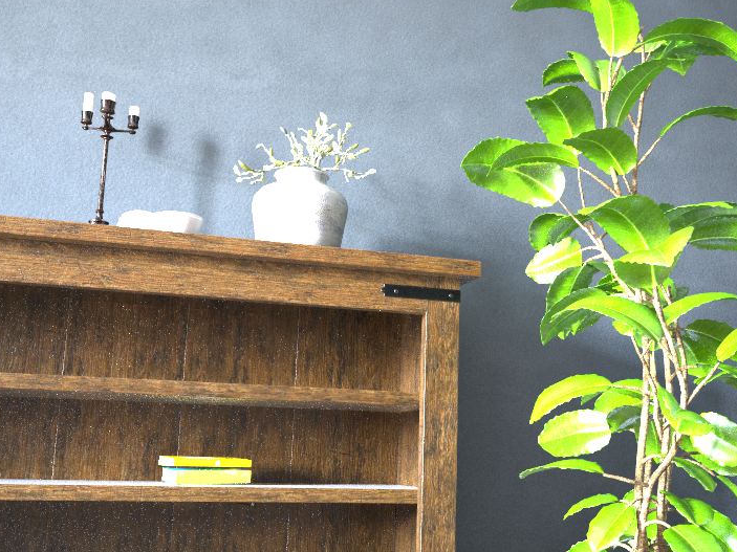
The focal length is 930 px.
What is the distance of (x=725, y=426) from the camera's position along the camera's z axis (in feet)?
5.99

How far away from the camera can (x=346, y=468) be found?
254cm

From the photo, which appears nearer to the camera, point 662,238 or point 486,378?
point 662,238

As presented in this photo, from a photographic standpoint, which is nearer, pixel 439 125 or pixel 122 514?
pixel 122 514

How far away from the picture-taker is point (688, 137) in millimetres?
3096

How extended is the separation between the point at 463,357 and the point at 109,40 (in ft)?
4.41

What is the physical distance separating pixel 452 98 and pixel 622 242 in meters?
1.00

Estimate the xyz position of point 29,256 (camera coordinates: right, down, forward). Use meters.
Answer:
(-0.73, -0.04, 2.05)

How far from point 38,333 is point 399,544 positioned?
1.09 meters

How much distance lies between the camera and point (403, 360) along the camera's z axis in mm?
2614

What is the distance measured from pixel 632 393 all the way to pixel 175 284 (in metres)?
1.06

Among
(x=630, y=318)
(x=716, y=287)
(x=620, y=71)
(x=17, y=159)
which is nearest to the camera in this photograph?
(x=630, y=318)

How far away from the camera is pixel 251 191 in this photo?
265 cm

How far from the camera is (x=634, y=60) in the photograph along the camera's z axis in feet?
10.1

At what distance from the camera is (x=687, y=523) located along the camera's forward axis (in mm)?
2002

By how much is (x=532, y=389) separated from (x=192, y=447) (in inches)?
39.8

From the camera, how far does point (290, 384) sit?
2540 mm

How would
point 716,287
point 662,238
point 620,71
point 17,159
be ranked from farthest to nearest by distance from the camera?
point 716,287
point 17,159
point 620,71
point 662,238

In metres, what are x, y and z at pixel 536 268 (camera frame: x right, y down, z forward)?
(0.45, -0.02, 2.45)

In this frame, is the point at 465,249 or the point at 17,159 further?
the point at 465,249

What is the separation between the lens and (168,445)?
2.43 metres

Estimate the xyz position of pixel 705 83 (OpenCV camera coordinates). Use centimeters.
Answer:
(117, -67, 316)

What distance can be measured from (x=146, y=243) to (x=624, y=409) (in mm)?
1123
